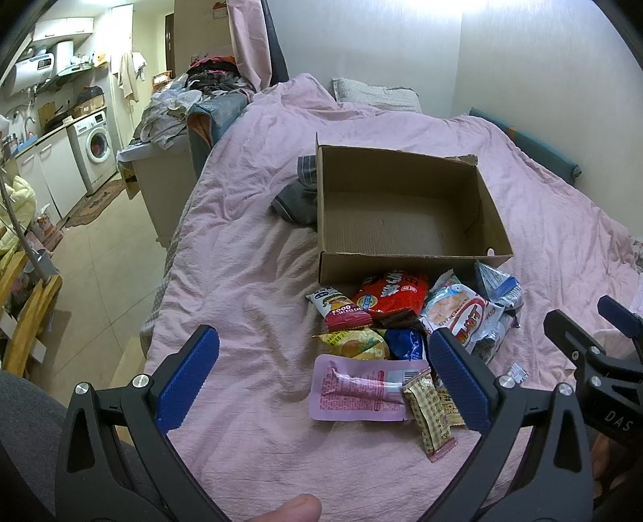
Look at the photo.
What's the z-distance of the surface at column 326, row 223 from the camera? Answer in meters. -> 0.400 m.
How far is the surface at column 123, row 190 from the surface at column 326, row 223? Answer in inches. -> Around 87.1 in, point to point.
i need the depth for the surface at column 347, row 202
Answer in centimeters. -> 42.4 cm, roughly.
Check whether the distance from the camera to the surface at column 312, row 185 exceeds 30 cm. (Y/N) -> Y.
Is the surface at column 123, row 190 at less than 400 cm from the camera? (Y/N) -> Y.
